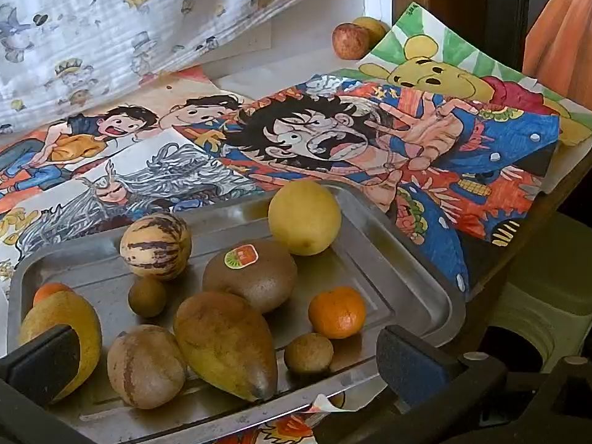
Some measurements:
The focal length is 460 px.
Q1. Tell me if the striped melon is wider than 70mm.
A1. no

Q2. Could you check which is nearer to the camera, the plain yellow round fruit @ (x=377, y=31) or the striped melon? Answer in a sentence.
A2. The nearer one is the striped melon.

